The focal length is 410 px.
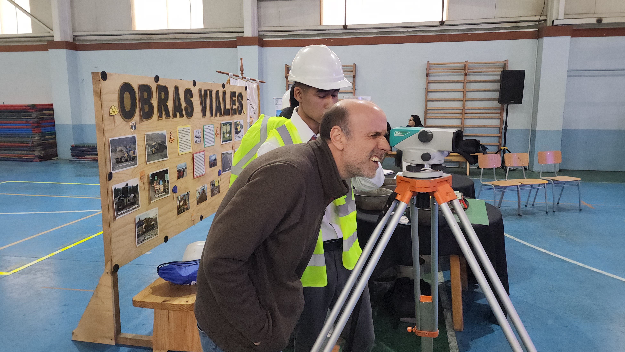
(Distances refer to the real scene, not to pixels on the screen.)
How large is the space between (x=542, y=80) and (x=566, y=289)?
726 cm

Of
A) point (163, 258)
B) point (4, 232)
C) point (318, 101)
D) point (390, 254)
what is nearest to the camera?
point (318, 101)

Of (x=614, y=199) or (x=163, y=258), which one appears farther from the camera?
(x=614, y=199)

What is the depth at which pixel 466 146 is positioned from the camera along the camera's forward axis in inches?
66.8

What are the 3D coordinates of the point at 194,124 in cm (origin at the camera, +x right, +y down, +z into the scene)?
(-102, -44, 349)

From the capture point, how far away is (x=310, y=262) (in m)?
1.66

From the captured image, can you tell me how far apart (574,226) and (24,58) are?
1436cm

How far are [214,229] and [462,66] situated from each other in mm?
10037

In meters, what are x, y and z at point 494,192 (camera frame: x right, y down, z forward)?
(2.74, 0.25, 6.09)

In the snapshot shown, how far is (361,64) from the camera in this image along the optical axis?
10.4m

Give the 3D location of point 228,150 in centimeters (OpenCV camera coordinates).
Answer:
(-88, -27, 424)

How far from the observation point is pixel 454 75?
9978 mm

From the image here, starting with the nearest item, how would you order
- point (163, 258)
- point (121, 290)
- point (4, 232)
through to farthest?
1. point (121, 290)
2. point (163, 258)
3. point (4, 232)

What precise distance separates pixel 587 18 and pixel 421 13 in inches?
143

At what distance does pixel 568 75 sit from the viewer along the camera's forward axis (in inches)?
377

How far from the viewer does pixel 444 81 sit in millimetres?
10049

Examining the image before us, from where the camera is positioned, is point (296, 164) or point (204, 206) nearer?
point (296, 164)

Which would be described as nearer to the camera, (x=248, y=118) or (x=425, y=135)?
(x=425, y=135)

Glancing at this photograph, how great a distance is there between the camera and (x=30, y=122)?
11303mm

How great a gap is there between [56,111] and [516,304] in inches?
502

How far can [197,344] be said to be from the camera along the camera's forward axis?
2671mm

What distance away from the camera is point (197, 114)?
3540mm

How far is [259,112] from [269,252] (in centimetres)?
624
